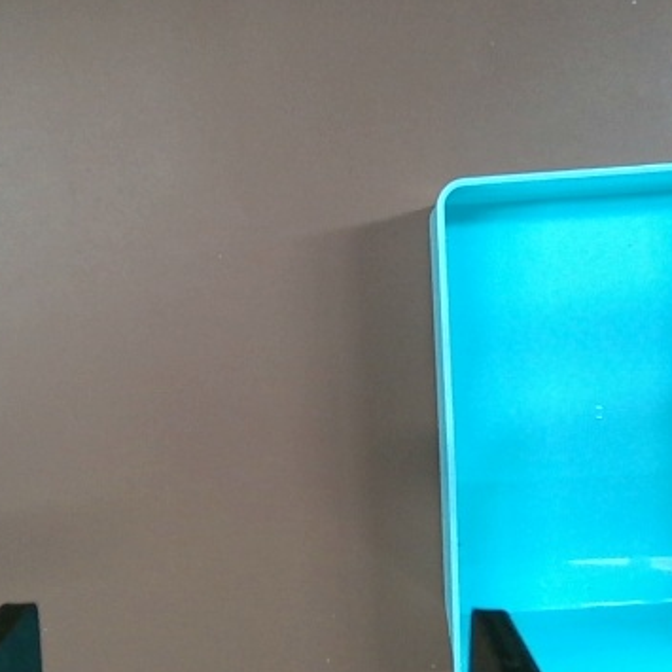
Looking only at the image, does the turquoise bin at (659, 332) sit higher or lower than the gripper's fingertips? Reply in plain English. In the image, the turquoise bin at (659, 332) appears higher than the gripper's fingertips.
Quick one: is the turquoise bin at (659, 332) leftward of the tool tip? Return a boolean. false
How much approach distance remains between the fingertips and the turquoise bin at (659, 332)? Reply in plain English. Projected onto the approach axis, the distance from the fingertips to the turquoise bin at (659, 332) comes to 339 millimetres.
